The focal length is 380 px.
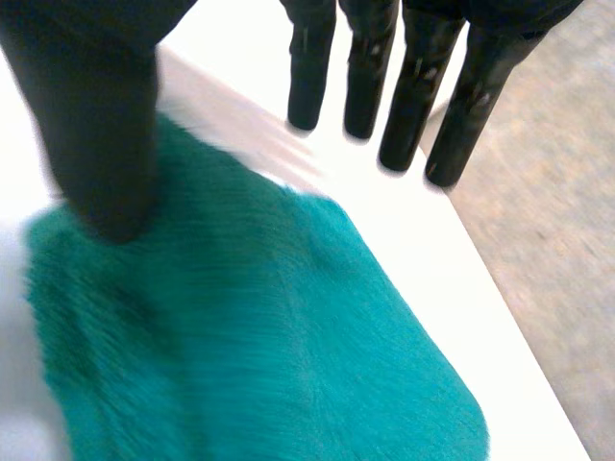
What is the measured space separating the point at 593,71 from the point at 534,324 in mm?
439

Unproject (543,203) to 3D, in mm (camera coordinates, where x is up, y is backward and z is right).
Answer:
(40, -627, 399)

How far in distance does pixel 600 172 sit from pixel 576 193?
0.144 feet

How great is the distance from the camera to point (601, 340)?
520mm

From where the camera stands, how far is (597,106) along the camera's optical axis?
0.61 m

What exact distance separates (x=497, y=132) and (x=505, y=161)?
0.07 m

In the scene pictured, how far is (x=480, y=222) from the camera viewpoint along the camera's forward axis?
0.69m

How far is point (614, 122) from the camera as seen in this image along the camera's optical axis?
23.23 inches

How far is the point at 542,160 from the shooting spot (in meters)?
0.65

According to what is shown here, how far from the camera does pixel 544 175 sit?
639 mm

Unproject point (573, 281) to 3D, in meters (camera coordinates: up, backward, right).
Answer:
(-0.082, -0.564, 0.404)

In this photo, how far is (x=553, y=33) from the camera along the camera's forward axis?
0.71 m

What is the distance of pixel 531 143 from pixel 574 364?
372 mm

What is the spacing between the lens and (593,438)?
49.4 centimetres
